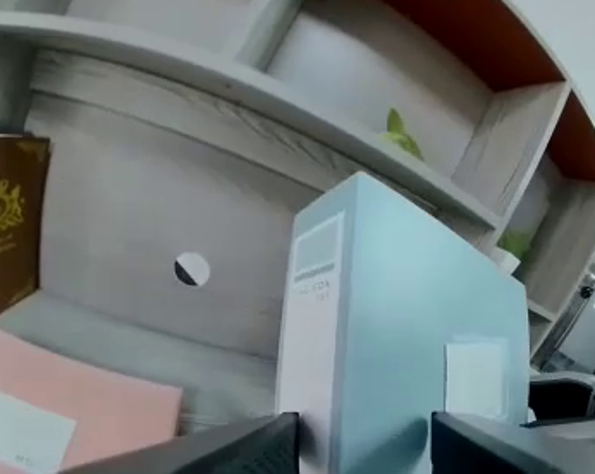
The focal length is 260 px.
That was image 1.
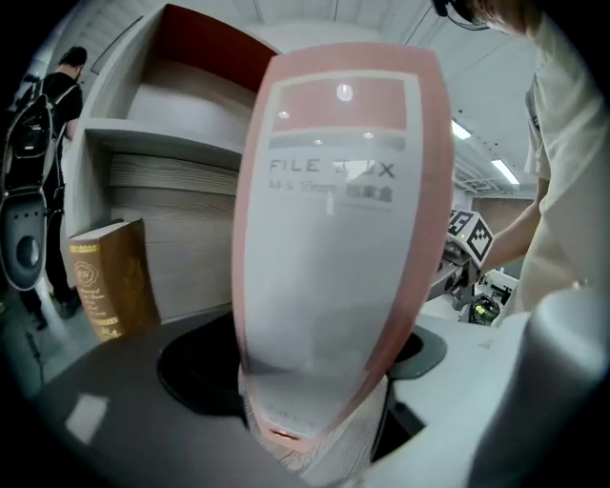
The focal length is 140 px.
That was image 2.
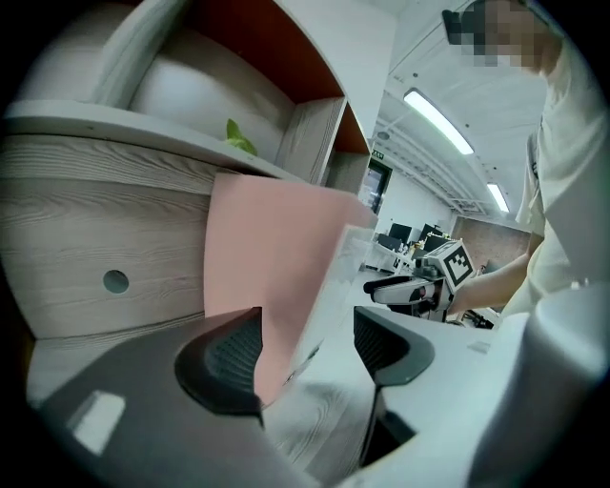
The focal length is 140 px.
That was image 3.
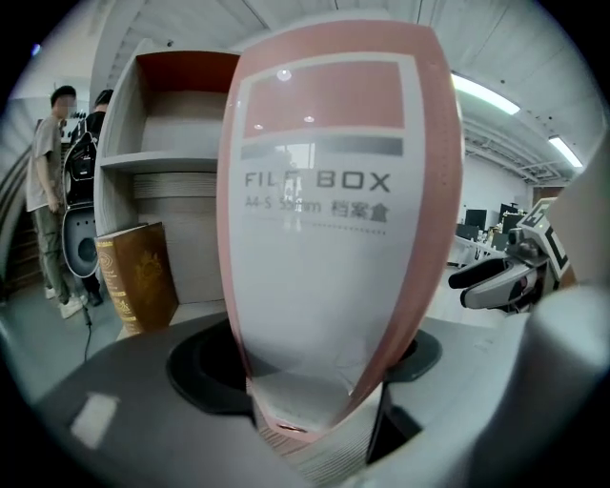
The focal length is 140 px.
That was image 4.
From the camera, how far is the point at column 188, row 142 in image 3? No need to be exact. 9 cm
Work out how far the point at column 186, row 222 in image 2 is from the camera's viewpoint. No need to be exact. 24 cm
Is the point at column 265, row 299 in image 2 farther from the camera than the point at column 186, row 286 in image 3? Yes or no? no
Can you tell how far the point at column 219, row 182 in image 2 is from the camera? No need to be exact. 26 cm
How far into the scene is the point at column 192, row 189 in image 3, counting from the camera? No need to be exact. 19 cm
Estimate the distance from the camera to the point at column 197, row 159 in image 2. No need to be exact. 20 cm
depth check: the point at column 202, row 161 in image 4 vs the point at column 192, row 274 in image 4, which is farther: the point at column 192, row 274 in image 4
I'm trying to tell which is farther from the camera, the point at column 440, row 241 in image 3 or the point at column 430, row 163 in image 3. the point at column 430, row 163 in image 3
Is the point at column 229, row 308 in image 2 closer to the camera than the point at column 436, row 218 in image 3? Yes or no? yes
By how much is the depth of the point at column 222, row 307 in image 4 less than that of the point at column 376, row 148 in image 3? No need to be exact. 232 cm
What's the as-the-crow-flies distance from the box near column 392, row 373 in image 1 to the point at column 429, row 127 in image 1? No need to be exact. 36 cm
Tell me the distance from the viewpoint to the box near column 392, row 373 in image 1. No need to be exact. 8 cm
